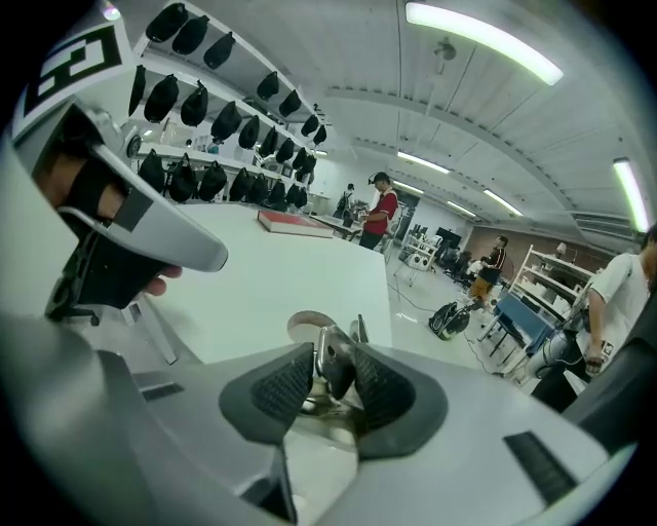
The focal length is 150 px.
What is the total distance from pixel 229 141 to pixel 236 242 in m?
4.620

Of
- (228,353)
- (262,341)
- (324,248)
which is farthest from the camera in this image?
(324,248)

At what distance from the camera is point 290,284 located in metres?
0.237

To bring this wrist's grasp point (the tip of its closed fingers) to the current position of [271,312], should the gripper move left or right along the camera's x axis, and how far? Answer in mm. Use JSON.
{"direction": "left", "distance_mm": 64}

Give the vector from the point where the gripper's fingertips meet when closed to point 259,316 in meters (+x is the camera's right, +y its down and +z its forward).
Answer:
(-0.074, 0.002, 0.053)

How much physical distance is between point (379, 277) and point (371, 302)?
5.24 inches

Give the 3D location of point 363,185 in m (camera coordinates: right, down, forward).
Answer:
(1.027, -2.642, 4.576)

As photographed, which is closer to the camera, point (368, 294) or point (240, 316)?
point (240, 316)

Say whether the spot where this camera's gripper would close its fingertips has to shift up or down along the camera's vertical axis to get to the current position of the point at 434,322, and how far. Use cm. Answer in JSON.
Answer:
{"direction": "down", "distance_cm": 57.6}

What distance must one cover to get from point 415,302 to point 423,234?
293.0 centimetres

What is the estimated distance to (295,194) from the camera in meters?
1.672

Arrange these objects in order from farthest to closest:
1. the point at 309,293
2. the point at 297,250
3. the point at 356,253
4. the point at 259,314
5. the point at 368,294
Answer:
the point at 356,253
the point at 297,250
the point at 368,294
the point at 309,293
the point at 259,314

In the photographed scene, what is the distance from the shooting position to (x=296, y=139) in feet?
4.297

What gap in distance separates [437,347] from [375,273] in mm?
1634

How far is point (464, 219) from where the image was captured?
424.1cm

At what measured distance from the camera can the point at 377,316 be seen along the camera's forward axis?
226 millimetres

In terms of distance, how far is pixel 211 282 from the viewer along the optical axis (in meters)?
0.177

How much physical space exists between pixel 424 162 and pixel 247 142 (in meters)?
3.484

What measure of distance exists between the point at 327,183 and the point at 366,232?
3676 mm

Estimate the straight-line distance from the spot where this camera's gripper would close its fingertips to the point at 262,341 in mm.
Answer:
68

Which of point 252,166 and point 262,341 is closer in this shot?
point 262,341

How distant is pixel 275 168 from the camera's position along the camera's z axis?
1.579 meters

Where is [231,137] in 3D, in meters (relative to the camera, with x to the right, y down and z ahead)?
(-2.499, -3.254, 2.769)

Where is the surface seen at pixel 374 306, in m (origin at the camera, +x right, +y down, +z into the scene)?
(0.071, 0.065, 0.250)

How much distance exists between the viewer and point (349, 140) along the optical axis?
351.8cm

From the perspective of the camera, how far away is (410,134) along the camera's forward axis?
2435 mm

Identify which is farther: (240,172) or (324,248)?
(240,172)
